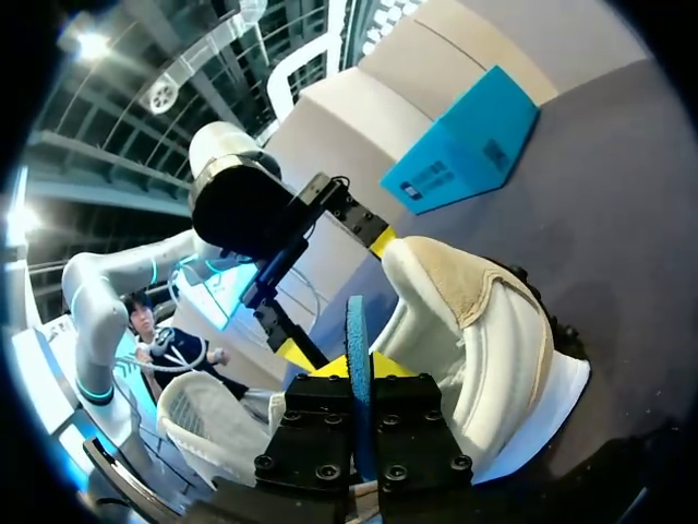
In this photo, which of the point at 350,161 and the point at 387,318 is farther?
the point at 350,161

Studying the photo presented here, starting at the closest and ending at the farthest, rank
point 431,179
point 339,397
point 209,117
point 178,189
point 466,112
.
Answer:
1. point 339,397
2. point 466,112
3. point 431,179
4. point 209,117
5. point 178,189

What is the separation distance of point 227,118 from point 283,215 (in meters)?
5.90

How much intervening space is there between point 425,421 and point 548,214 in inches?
8.96

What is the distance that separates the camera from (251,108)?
4.18 m

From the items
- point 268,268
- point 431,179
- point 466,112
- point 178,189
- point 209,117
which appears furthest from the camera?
point 178,189

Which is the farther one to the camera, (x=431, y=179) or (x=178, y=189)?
(x=178, y=189)

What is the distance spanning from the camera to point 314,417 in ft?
0.22

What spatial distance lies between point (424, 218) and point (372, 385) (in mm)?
513

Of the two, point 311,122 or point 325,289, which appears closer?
point 311,122

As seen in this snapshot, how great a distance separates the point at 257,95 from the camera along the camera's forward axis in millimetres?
4021

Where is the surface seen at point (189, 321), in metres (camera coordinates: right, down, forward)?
(-1.713, 0.517, 1.727)

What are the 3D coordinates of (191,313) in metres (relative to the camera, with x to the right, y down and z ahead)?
(-1.628, 0.426, 1.686)

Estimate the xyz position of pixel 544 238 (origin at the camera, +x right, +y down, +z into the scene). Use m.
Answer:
(0.169, -0.028, 0.165)

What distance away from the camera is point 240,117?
408.2 cm

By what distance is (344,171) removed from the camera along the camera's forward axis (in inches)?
64.72

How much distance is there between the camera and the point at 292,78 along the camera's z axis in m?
4.13

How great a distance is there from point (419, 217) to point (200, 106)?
17.592 feet

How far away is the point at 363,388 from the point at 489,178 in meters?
0.35

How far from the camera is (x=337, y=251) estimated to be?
1886 millimetres

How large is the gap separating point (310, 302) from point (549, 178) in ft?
6.23

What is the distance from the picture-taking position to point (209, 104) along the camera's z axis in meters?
3.09

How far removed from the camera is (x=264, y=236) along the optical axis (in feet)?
0.57
